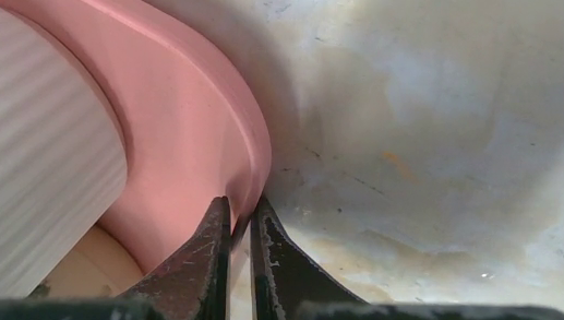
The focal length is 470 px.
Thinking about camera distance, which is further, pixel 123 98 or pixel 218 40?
pixel 123 98

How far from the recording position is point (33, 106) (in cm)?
12.7

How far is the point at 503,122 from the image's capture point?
9.4cm

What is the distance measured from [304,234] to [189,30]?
2.85 inches

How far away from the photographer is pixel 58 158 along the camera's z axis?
132 millimetres

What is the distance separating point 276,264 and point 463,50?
0.053 m

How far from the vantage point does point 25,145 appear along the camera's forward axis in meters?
0.124

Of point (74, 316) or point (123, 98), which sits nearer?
point (74, 316)

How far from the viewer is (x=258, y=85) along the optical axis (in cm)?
11.7

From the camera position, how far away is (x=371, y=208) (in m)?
0.128

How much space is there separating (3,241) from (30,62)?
0.051 m

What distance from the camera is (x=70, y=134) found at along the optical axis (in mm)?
135

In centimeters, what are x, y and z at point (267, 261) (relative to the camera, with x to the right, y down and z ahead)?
(-0.3, 2.0, 9.3)

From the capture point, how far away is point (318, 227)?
5.71 inches

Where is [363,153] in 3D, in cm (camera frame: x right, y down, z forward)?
(2.0, -0.2, 11.6)

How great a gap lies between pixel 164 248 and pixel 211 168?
76mm

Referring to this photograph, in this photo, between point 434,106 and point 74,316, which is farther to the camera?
point 434,106

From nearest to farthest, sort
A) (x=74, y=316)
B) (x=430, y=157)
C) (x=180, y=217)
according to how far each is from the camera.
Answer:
(x=74, y=316) → (x=430, y=157) → (x=180, y=217)

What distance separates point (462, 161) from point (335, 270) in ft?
0.218

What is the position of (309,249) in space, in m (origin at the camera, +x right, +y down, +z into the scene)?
(0.009, 0.029, 0.155)

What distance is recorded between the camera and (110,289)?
202 mm

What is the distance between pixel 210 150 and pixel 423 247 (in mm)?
65

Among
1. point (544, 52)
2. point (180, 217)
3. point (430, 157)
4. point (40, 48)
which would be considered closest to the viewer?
point (544, 52)
